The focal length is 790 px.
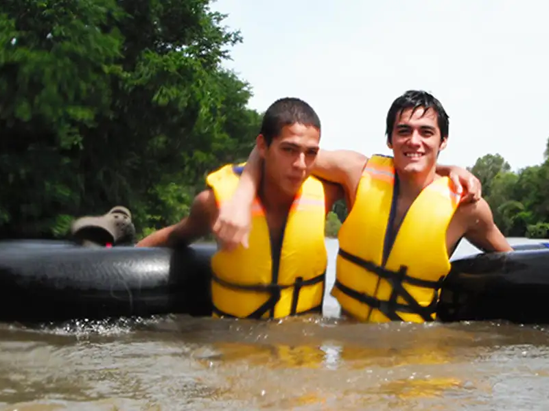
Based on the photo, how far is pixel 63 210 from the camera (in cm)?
2087

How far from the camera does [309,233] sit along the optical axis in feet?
13.5

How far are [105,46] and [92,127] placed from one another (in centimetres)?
243

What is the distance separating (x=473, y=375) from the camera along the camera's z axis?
113 inches

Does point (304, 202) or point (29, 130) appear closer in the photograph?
point (304, 202)

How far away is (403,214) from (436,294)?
0.47m

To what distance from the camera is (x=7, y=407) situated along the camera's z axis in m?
2.44

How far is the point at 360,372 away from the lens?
2.87 meters

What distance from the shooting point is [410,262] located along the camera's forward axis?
4066 millimetres

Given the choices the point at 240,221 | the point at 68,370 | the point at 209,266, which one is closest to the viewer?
the point at 68,370

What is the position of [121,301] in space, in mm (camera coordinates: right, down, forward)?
(-822, 517, 4344)

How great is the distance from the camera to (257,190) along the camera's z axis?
4174 millimetres

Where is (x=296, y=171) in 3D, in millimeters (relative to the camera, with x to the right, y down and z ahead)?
(111, -168, 3922)

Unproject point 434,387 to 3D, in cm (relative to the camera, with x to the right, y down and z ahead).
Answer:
(53, 61, 262)

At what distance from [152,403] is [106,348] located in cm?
124

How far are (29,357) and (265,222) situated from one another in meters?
1.33

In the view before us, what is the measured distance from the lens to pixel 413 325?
3999mm

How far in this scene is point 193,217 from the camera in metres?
4.42

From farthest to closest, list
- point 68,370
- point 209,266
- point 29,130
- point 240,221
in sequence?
1. point 29,130
2. point 209,266
3. point 240,221
4. point 68,370

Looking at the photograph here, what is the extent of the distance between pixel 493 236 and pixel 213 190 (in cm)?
158

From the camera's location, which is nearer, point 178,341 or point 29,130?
point 178,341

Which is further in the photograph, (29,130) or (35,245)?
(29,130)

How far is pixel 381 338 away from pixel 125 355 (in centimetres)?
116
